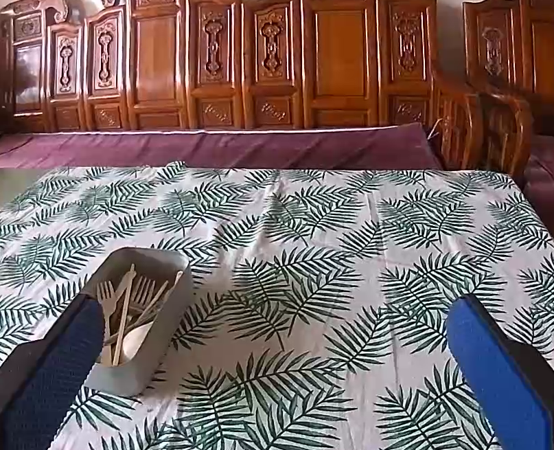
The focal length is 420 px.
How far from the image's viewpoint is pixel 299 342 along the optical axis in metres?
0.483

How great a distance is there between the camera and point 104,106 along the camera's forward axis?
5.286ft

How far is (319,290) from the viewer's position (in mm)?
562

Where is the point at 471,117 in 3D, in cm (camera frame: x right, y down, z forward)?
(43.8, -23.1, 85.4)

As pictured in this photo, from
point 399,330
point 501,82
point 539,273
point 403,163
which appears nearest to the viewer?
point 399,330

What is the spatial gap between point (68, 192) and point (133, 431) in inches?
25.88

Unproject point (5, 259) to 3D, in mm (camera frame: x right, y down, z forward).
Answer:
(-484, 73, 646)

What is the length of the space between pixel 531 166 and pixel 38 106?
1967 mm

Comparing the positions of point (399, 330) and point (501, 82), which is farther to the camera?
point (501, 82)

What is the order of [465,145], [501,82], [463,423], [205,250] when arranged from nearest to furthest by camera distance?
[463,423] < [205,250] < [465,145] < [501,82]

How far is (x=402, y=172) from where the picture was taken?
0.843m

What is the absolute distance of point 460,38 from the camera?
133.7cm

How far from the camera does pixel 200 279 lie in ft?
1.952

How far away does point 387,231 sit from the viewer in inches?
26.37

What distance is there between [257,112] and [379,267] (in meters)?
1.048

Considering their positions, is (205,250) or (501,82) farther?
(501,82)

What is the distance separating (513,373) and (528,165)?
1157 millimetres

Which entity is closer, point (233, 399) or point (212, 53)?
point (233, 399)

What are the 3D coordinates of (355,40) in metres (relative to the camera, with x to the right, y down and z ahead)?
(0.278, -0.639, 1.359)

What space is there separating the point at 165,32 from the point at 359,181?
3.594ft

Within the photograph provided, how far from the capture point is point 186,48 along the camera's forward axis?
148.0cm

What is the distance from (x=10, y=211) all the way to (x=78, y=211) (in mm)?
190

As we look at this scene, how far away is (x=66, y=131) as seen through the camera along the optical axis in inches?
65.11
